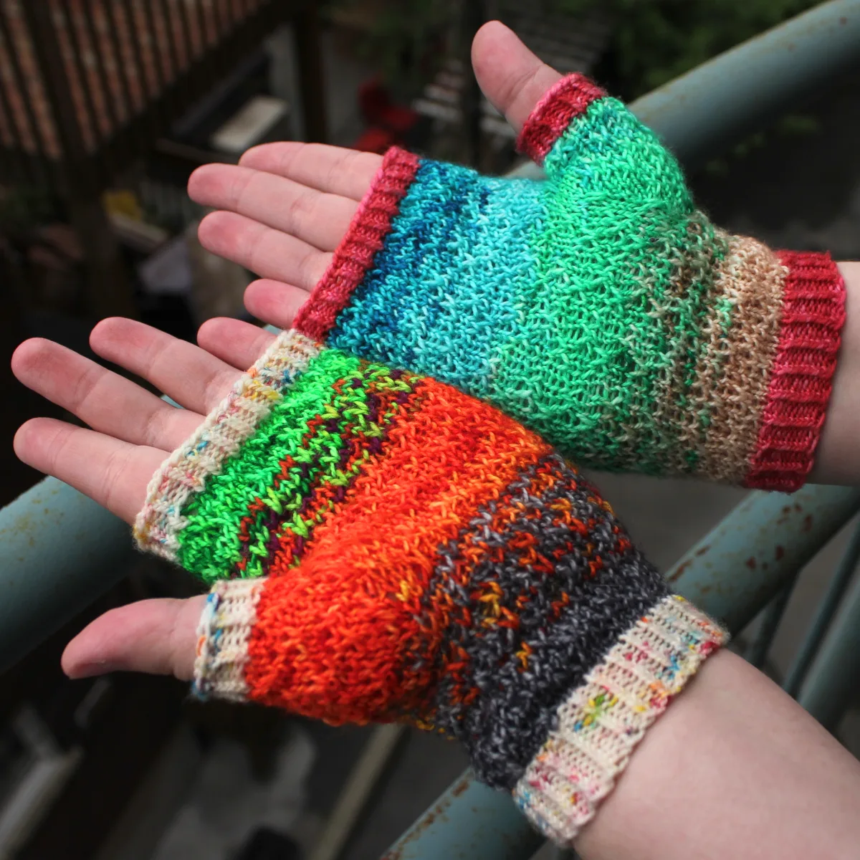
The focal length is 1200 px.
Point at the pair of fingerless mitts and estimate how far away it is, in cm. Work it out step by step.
Pixel: (471, 498)
Edge pixels: (296, 709), (688, 193)
Size in the image = √((688 - 296)² + (709 - 193)²) = 648 px
Actual size ≈ 20.3 cm
Distance = focal length · actual size / size in the image = 1200 · 20.3 / 648 = 37.6 cm
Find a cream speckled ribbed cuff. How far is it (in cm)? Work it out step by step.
Pixel: (613, 715)
Edge pixels: (534, 824), (694, 607)
Size in the image = √((694 - 534)² + (824 - 607)²) = 270 px
Actual size ≈ 7.5 cm
Distance = focal length · actual size / size in the image = 1200 · 7.5 / 270 = 33.3 cm
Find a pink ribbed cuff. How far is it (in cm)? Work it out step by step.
Pixel: (800, 371)
Edge pixels: (779, 489), (824, 253)
Size in the image = √((824 - 779)² + (489 - 253)²) = 240 px
Actual size ≈ 7.9 cm
Distance = focal length · actual size / size in the image = 1200 · 7.9 / 240 = 39.5 cm
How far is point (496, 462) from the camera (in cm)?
36.3
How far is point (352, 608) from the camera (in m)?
0.33
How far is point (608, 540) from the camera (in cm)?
35.5
